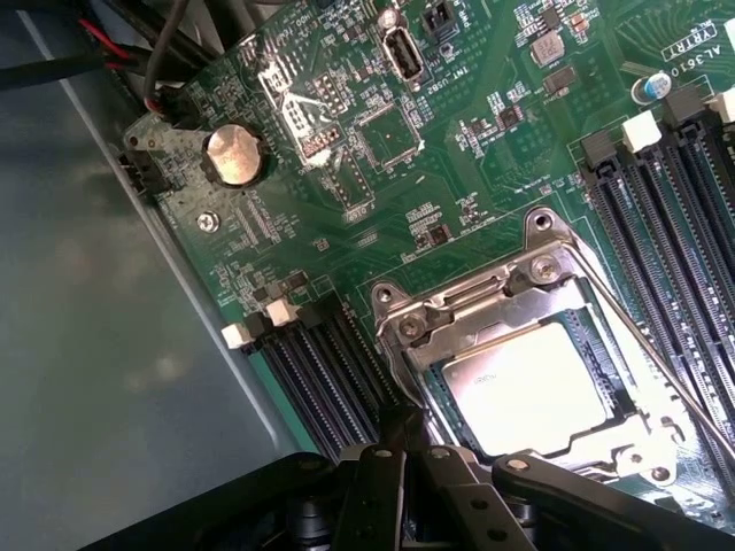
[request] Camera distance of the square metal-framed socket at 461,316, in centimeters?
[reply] 14.7 cm
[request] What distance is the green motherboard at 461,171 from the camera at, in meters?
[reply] 0.141 m
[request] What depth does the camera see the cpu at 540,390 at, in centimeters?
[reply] 14.6 cm
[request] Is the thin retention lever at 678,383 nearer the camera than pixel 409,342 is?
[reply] yes
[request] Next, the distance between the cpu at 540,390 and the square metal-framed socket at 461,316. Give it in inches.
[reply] 1.4 in
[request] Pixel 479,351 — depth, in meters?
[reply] 0.148 m
